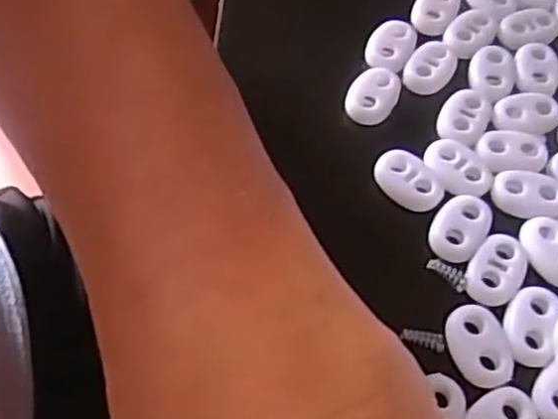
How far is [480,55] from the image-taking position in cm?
24.4

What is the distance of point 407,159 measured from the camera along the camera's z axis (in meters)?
0.220

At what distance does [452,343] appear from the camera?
0.642ft

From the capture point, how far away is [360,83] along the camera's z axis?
23.5cm

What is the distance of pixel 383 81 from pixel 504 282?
0.077 meters

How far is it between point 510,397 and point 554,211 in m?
0.060

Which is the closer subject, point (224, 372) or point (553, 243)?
point (224, 372)

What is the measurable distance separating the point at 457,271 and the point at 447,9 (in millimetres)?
102

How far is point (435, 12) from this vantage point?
0.256 meters

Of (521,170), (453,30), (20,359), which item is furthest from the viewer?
(20,359)

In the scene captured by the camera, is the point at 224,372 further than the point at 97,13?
No

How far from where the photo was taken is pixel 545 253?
207mm

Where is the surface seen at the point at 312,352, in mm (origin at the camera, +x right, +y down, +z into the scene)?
(6, 25, 128)

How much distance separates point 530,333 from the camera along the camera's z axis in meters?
0.196

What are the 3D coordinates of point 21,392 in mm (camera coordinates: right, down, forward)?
(-110, 78, 318)

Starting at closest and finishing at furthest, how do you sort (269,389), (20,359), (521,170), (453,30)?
(269,389), (521,170), (453,30), (20,359)

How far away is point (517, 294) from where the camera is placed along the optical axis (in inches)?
7.93

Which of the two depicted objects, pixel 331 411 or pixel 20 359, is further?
pixel 20 359

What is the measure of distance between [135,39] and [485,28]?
0.141 meters

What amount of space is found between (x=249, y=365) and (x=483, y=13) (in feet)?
0.587

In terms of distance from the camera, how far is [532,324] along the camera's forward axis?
197 millimetres

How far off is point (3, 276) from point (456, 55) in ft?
0.732

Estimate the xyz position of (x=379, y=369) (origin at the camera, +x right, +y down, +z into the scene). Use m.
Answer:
(0.019, 0.030, 0.135)
